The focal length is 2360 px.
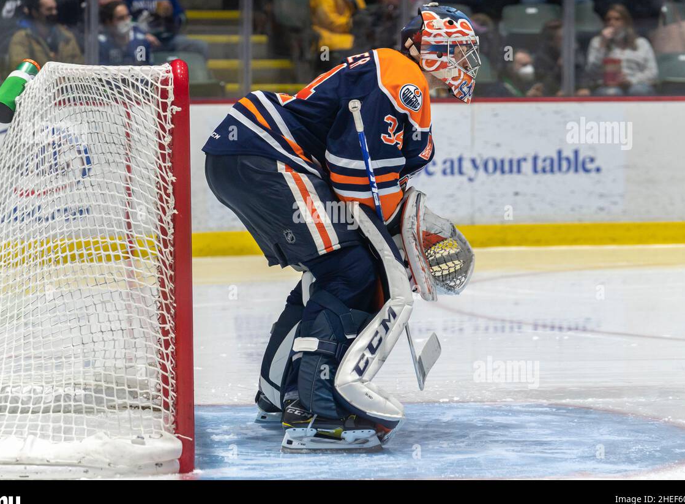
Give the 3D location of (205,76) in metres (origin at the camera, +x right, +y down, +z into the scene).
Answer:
(-0.91, -1.16, 15.66)

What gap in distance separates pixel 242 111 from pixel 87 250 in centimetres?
65

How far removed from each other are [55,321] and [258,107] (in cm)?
227

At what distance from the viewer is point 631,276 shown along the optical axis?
43.9ft

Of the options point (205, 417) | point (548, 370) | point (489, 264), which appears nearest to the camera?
point (205, 417)

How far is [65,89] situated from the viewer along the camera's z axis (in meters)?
6.75

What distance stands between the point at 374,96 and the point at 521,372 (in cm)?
250

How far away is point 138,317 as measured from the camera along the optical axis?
244 inches

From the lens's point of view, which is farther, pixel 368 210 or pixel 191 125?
pixel 191 125

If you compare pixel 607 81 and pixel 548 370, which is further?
pixel 607 81

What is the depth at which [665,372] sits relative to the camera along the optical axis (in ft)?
28.3

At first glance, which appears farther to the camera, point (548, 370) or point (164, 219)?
point (548, 370)

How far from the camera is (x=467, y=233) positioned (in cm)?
1569

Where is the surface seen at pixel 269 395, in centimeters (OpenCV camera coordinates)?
(-22, 44, 717)

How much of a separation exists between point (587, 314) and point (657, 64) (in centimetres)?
566

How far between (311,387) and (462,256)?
76 centimetres

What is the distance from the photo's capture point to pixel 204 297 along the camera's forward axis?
476 inches

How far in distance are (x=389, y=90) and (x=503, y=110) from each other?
950cm

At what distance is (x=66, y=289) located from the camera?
274 inches

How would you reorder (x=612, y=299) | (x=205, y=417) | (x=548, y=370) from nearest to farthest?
(x=205, y=417) → (x=548, y=370) → (x=612, y=299)

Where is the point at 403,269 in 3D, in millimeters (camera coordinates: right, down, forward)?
(169, 49, 6576)

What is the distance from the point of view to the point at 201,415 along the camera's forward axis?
7.37 m

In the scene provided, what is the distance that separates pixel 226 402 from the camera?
25.5 ft
